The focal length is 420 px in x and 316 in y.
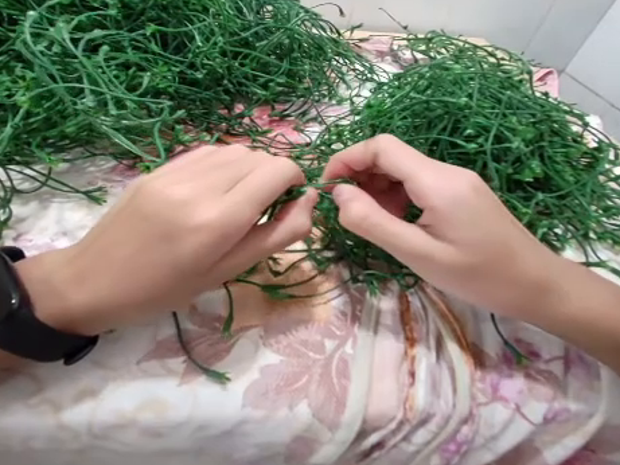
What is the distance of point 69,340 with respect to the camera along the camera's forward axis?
17.0 centimetres

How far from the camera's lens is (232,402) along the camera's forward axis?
20.1 cm

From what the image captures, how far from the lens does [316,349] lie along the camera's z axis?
21.5cm

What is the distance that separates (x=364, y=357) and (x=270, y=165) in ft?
0.419

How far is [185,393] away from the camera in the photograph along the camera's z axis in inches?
7.89

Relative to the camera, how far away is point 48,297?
165mm

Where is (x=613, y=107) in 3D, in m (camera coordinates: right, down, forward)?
(0.449, -0.247, 0.608)

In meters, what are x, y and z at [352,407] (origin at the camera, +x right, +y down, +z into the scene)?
(0.017, 0.094, 0.205)

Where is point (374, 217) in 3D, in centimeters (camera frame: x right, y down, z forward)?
(2.5, -0.9, 17.2)

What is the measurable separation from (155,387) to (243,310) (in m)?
0.055

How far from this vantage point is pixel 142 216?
153 millimetres

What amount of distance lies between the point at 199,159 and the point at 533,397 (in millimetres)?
201

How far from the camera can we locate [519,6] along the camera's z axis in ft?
1.848

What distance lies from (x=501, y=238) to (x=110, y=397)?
18.1 centimetres

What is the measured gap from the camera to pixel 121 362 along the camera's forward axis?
0.204 meters

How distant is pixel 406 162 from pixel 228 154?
7.4 cm

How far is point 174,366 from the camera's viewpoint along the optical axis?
206 millimetres

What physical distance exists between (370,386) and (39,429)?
138mm
